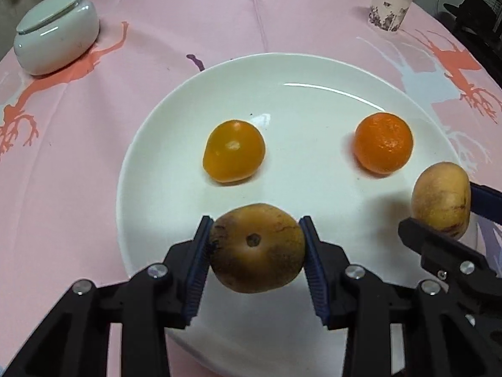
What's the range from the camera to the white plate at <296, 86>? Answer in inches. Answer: I'd say 8.9 in.
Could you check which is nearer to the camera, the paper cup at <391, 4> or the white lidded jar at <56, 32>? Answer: Closer: the white lidded jar
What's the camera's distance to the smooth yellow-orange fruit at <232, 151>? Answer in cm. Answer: Close to 15.9 cm.
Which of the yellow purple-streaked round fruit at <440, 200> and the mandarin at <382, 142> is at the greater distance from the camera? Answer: It's the mandarin.
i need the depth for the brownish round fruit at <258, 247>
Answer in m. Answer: Around 0.096 m.
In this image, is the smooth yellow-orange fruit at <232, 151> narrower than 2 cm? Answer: no
